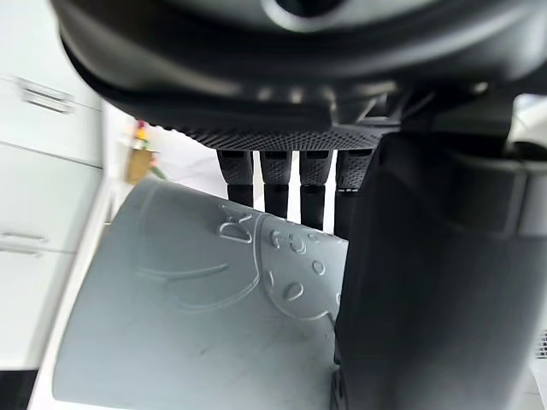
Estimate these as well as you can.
Figure out whether the point at x=391, y=241 or the point at x=275, y=244 is nearer the camera. Answer in JSON.
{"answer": "point at x=391, y=241"}
Compare the depth of the point at x=158, y=266 and the point at x=406, y=237. Which is farther? Answer in JSON.
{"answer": "point at x=158, y=266"}
What is the depth value of the point at x=261, y=238, in cm? No need to be exact. Answer in JSON.
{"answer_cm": 8}
